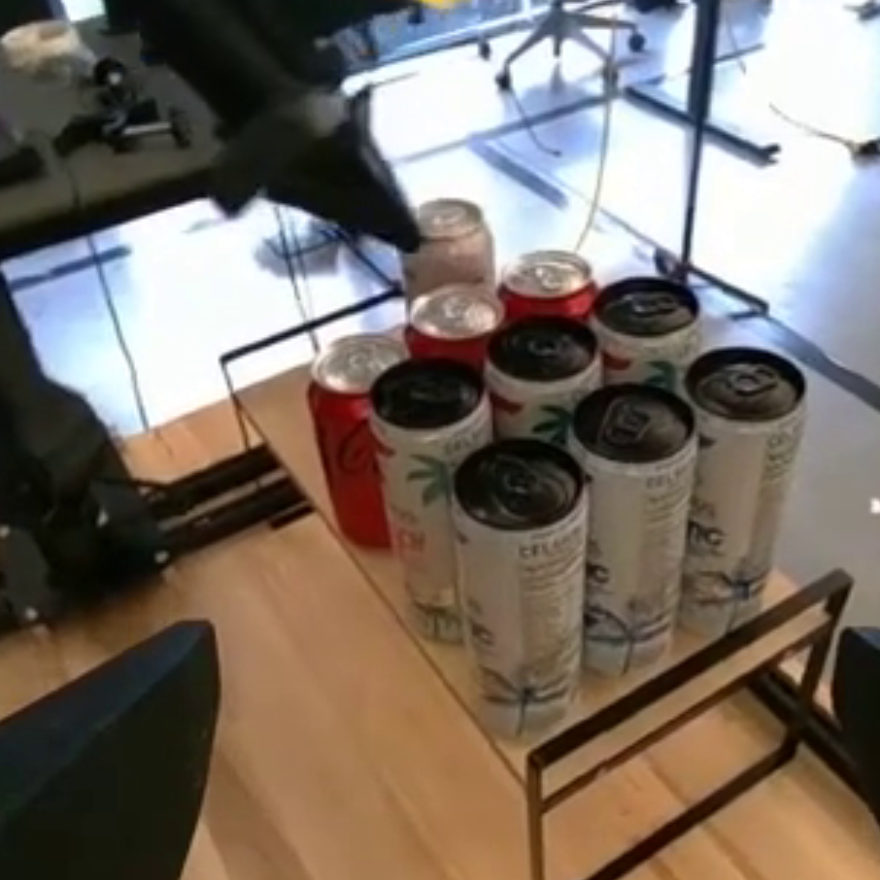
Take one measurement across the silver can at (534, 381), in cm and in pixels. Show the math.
Real size ≈ 5.3 cm
Endpoints: (488, 381), (598, 381)
Apparent size = 598 − 488 = 110 px
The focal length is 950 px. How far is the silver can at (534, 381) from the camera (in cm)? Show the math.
Depth = focal length × real size / apparent size = 950 × 5.3 / 110 = 45.8 cm
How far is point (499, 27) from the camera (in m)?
3.917
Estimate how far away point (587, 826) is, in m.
0.599
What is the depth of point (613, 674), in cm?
49.1
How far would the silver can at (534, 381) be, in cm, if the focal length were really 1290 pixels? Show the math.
Depth = focal length × real size / apparent size = 1290 × 5.3 / 110 = 62.2 cm
